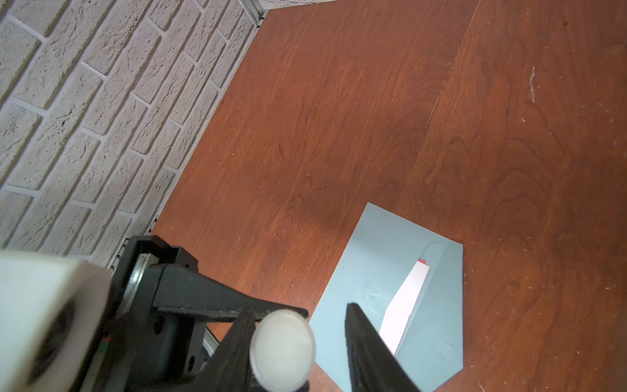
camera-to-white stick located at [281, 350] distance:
8.3 cm
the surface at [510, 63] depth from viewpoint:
30.7 cm
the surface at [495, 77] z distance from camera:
31.0 cm
